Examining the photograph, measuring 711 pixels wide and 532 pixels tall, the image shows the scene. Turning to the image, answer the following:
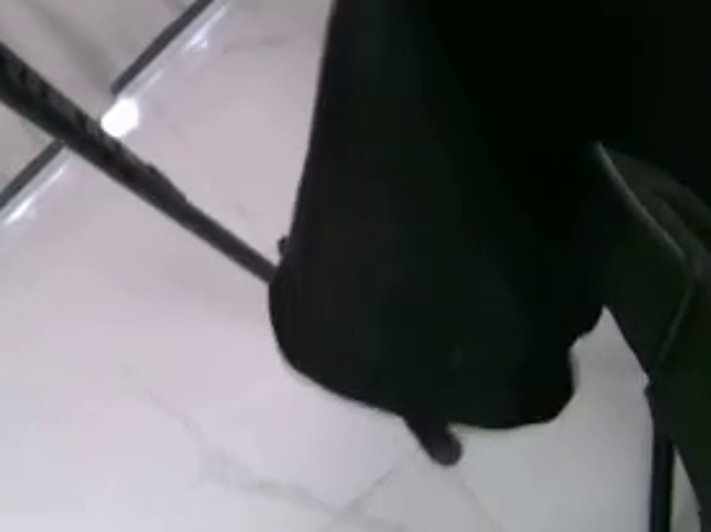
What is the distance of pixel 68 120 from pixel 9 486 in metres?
0.905

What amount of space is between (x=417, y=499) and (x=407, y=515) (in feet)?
0.076

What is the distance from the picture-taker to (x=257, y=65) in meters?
1.496

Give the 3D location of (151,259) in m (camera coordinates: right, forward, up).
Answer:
(-0.351, 1.421, 0.009)

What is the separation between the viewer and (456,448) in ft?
3.616

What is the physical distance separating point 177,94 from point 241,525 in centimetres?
79.3

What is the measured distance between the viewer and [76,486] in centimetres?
130.4

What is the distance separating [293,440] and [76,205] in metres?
0.657

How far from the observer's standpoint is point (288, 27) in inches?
59.23

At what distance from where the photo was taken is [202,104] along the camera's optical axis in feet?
4.952

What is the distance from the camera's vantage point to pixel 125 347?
137.0cm

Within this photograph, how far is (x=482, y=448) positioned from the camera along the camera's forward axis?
1.109 m

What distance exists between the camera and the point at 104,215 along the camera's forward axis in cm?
149.8

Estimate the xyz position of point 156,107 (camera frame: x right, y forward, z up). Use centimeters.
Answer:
(-37.8, 155.5, 30.3)

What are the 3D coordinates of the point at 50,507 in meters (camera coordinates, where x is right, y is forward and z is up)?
(-0.484, 1.304, -0.388)

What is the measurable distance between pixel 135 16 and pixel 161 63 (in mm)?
103

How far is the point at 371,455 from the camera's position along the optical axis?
3.785 ft
